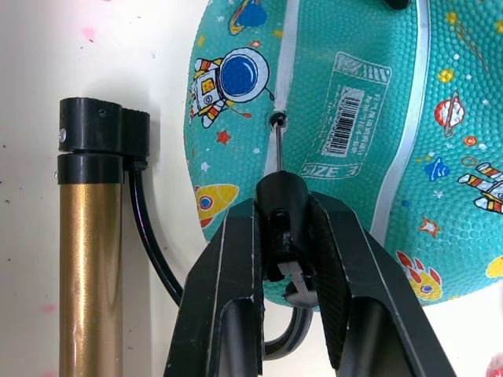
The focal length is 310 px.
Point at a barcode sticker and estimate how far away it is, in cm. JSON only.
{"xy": [335, 147], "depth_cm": 12.5}
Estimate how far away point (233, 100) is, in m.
0.12
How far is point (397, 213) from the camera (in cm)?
11.4
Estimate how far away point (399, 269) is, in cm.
6.6
